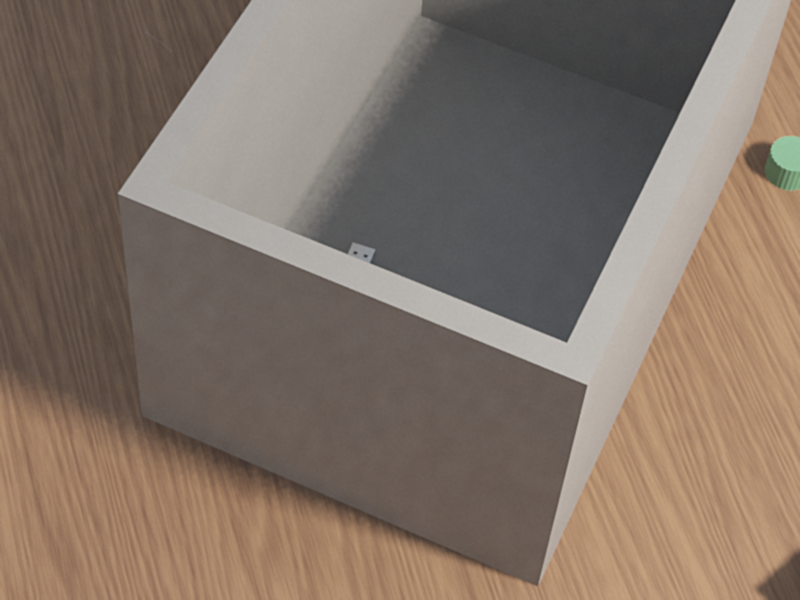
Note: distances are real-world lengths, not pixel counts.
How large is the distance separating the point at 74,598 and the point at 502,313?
24.8 centimetres

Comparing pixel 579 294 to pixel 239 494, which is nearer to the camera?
pixel 239 494

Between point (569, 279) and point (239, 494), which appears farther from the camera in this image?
point (569, 279)

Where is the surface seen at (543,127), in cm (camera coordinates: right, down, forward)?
(7.5, -9.0, 102.4)

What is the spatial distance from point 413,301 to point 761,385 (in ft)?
0.842

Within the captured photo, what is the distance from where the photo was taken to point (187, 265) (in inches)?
31.33

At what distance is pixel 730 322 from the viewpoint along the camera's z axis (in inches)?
37.96

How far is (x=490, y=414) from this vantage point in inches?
30.84

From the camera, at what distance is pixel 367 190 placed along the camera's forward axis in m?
0.995

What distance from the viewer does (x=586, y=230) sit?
3.240 feet

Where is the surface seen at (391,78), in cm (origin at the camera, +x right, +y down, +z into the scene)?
(-0.4, -11.7, 103.8)

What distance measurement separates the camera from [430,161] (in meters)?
1.007

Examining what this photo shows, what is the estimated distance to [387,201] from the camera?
0.991 m

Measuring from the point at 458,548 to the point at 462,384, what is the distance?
0.133 m

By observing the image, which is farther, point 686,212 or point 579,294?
point 579,294

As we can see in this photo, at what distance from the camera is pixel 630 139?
1023 millimetres

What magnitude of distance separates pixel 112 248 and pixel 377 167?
0.462 feet

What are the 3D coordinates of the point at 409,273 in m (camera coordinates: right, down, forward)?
(0.005, -0.013, 0.967)

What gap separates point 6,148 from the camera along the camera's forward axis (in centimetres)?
100.2

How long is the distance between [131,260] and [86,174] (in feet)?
0.639

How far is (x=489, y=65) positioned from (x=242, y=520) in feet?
0.980
